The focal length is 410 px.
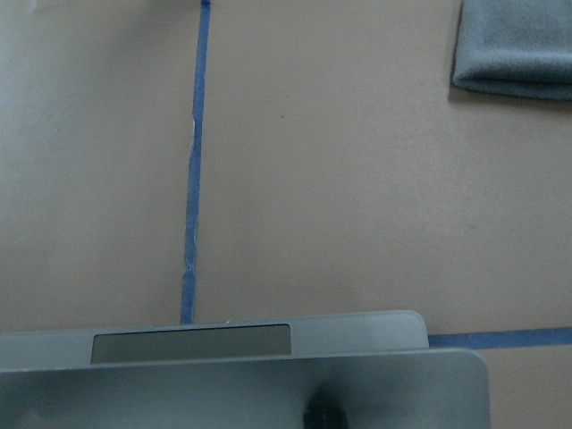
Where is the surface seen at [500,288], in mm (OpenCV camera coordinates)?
(138, 49, 267)

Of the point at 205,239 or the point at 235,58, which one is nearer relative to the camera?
the point at 205,239

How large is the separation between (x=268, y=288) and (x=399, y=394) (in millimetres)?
151

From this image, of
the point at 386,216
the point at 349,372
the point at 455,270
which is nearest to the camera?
the point at 349,372

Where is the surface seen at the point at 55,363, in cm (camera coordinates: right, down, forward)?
(-15.8, 10.3, 28.2)

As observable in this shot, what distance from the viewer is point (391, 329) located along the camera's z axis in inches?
10.17

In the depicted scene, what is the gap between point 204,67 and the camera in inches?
15.12

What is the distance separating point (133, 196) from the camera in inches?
13.31

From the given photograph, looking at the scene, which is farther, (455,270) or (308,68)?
(308,68)

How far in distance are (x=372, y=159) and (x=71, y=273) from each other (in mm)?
248

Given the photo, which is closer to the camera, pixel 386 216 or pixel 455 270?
pixel 455 270

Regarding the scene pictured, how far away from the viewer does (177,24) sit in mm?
413

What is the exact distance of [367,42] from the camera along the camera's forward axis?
368mm

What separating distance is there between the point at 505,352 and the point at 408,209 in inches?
4.30

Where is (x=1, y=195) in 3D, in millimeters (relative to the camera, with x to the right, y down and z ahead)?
(-249, -16, 359)

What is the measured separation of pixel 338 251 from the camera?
0.294m

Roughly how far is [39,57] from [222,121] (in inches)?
8.89

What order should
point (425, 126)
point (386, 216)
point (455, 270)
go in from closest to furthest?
point (455, 270)
point (386, 216)
point (425, 126)

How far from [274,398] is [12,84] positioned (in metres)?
0.426

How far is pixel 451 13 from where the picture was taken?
1.202ft

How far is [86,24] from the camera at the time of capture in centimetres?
43.5

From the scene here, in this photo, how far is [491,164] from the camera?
0.303m

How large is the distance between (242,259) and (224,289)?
25 millimetres
